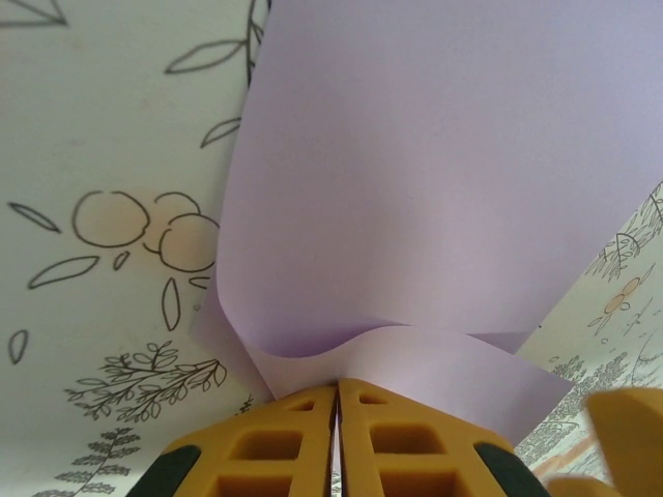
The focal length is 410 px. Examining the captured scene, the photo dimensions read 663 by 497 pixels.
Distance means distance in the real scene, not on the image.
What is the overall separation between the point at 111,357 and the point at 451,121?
64 mm

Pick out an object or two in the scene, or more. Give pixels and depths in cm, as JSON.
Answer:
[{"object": "paper", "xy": [435, 186], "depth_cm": 7.1}]

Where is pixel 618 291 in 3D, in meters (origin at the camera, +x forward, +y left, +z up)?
(0.139, -0.100, -0.015)

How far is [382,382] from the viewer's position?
3.88 inches

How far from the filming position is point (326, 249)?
0.07 m

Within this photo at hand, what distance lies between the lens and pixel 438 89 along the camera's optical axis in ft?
0.20

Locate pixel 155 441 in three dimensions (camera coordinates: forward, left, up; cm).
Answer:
(7.5, 3.2, -3.6)

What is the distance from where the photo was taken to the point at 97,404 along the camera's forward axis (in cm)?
6.4

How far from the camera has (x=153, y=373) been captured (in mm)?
66

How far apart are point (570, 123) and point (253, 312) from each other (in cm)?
7.0

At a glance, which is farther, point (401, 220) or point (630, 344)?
point (630, 344)

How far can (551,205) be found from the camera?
0.09 meters

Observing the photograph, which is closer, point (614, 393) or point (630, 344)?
point (614, 393)

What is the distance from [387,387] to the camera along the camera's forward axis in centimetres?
10.2

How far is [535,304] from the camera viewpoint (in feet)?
0.37

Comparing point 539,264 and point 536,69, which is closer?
point 536,69

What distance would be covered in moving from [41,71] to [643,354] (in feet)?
0.85

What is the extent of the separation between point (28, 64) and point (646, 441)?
149mm
